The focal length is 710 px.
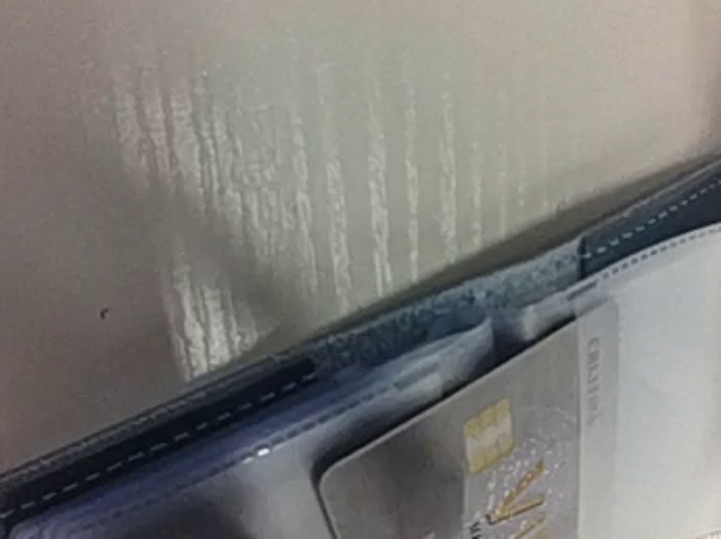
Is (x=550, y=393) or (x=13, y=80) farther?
(x=550, y=393)

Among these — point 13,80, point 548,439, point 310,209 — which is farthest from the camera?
point 548,439

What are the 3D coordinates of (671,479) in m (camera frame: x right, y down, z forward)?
(0.064, 0.044, 0.134)

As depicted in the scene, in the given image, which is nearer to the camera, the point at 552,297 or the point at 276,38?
the point at 276,38

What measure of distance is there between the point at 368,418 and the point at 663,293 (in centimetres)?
5.4

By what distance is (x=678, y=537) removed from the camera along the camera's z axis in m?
0.149

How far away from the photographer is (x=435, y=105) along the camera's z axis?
0.284 feet

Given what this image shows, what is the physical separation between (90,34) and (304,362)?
0.156ft

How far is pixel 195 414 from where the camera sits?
0.087 meters

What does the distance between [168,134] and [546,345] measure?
6.1 centimetres

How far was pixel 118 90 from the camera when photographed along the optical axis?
69 mm

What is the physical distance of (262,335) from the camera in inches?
3.46

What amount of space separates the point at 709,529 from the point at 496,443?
0.315 feet

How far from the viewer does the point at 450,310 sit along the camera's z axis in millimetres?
96

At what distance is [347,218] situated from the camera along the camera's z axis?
0.087 metres

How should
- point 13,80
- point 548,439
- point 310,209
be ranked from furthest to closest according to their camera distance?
point 548,439
point 310,209
point 13,80

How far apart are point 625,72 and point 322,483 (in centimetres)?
7.4

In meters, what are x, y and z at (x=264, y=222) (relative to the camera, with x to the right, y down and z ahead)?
(-0.011, -0.005, 0.082)

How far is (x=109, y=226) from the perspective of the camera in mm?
74

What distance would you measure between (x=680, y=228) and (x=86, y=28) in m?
0.097

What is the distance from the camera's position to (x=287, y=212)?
0.083 m

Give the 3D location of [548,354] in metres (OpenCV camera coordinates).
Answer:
(0.027, 0.012, 0.101)
